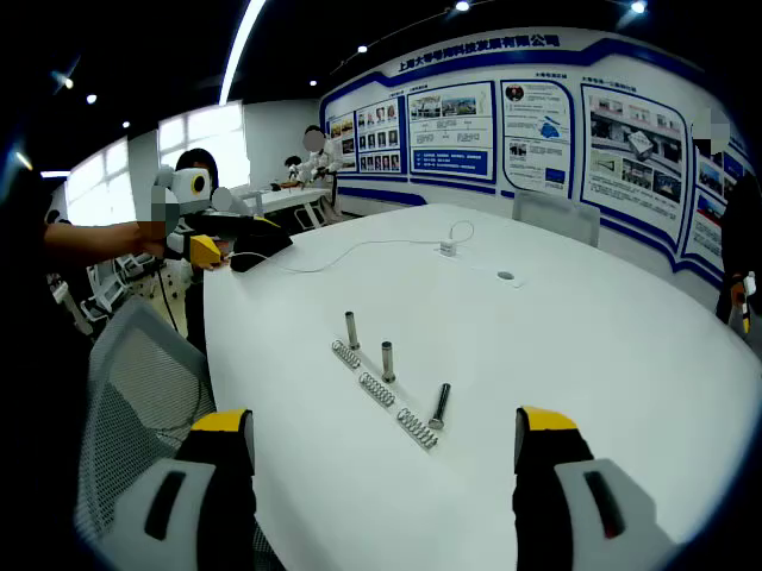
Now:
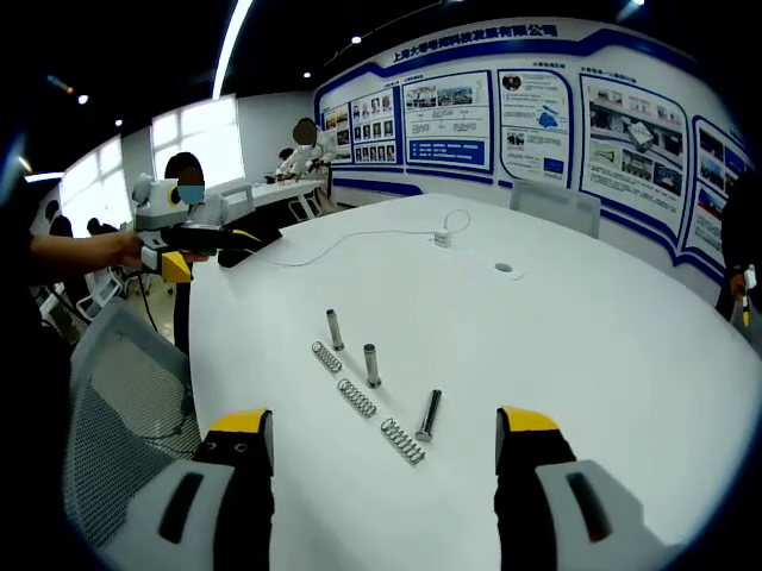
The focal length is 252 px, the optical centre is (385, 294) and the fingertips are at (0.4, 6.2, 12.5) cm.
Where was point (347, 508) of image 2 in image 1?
[365, 490]
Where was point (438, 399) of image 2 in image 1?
[448, 391]
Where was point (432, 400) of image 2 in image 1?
[442, 392]
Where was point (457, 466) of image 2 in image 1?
[469, 450]
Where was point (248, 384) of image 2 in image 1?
[268, 380]
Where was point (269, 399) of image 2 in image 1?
[289, 393]
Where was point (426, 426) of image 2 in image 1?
[438, 415]
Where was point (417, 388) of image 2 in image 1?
[428, 382]
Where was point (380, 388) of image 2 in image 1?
[394, 383]
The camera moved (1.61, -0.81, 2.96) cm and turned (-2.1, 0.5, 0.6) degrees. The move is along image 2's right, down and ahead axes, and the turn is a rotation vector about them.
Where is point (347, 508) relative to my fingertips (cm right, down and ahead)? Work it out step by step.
Match in image 1: (365, 490)
Lens distortion: too large to triangulate
Depth by eye ≈ 15.3 cm
Right of the camera ≈ -3.2 cm
Down from the camera ≈ 18.0 cm
From the fingertips = (right, down, depth) - fingertips = (-3.2, 18.0, 15.3) - (0.4, 6.2, 12.5) = (-3.6, 11.8, 2.8) cm
Between the fingers? no
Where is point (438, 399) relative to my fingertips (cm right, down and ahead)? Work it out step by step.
Match in image 1: (448, 391)
Lens distortion: small
Without the rotation = (448, 391) rotated by (2.1, -0.5, -0.6) degrees = (446, 380)
Disparity in y = 380 - 399 = -19 px
Pixels from centre = 380 - 294 = 86 px
Depth = (focal length * move down - pixels from centre * move ahead) / disparity = (252 * (-0.81) - 86 * 2.96) / (-19) = (-204.12 - 254.56) / (-19) = -458.68 / (-19) = 24.1 cm
Right of the camera ≈ 5.6 cm
Down from the camera ≈ 10.9 cm
From the fingertips = (right, down, depth) - fingertips = (5.6, 10.9, 24.1) - (0.4, 6.2, 12.5) = (5.2, 4.7, 11.6) cm
Between the fingers? no
